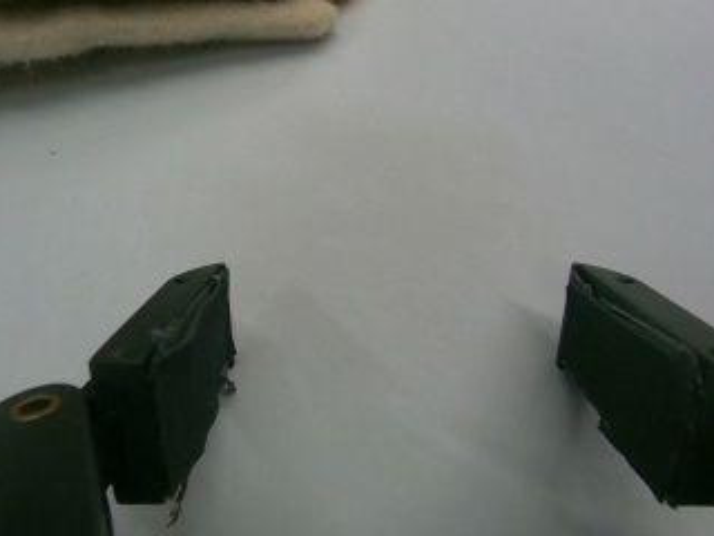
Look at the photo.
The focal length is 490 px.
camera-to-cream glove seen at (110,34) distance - 13.9 cm.
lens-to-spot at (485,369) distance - 11.0 cm.
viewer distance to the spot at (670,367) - 6.4 cm.
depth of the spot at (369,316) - 11.5 cm.
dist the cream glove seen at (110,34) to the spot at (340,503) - 14.0 cm.
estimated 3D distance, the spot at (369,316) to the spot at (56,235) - 8.3 cm.
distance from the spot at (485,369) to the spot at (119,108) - 12.8 cm.
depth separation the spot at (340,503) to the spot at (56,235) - 2.8 cm.
